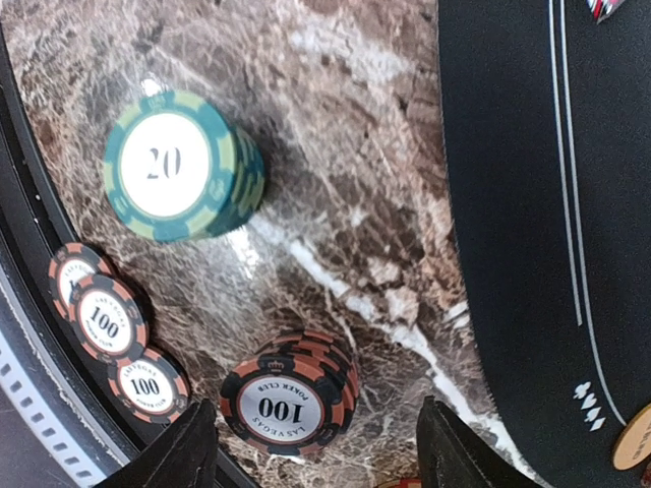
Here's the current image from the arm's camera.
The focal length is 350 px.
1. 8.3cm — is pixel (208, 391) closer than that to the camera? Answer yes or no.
no
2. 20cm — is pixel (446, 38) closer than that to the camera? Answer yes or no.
yes
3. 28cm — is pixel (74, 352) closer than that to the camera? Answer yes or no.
yes
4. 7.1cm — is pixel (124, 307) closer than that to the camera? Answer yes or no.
no
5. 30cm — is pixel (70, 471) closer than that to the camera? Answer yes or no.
yes
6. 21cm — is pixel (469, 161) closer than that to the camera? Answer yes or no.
yes
